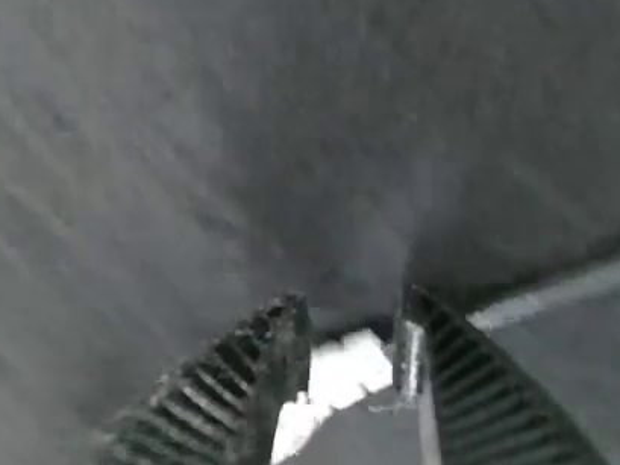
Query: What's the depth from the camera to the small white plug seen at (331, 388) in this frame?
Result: 12.9 centimetres.
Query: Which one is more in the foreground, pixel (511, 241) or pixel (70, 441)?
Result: Pixel (511, 241).
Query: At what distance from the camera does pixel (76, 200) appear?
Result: 12.2 centimetres.
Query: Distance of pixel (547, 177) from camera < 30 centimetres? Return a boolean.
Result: True
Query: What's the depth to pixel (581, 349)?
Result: 12.7 centimetres.
